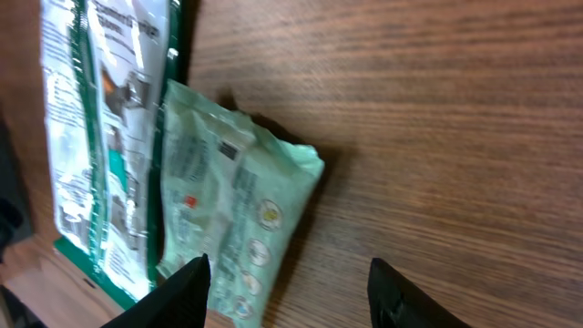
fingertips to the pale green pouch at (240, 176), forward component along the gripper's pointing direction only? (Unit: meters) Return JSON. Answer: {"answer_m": 0.037}
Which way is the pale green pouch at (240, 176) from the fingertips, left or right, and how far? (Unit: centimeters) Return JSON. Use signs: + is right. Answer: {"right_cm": -2.0}
